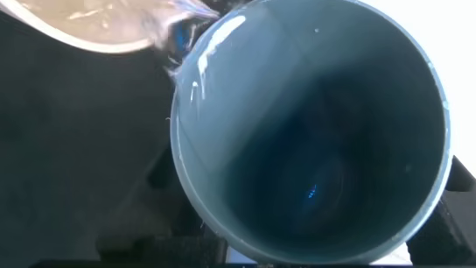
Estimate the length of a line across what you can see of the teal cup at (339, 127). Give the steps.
True size ≈ 6.9 cm
Opposite edges: (171, 127), (449, 127)
Size in pixels = 449 − 171 = 278 px
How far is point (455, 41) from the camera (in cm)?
37.8
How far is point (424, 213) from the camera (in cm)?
6.4
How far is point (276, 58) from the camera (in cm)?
10.1
